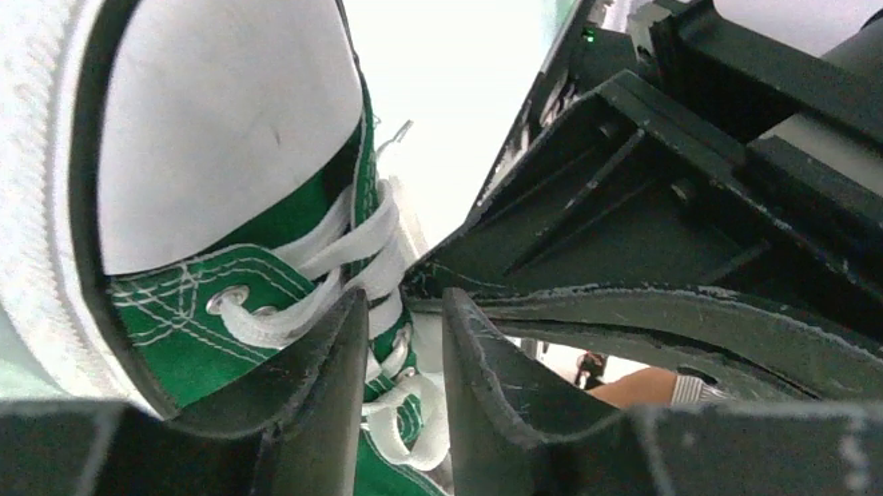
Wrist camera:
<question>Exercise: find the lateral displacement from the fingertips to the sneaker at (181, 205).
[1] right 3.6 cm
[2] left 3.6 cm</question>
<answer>[2]</answer>
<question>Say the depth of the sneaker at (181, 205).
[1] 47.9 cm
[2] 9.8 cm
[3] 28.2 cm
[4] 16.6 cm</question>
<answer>[2]</answer>
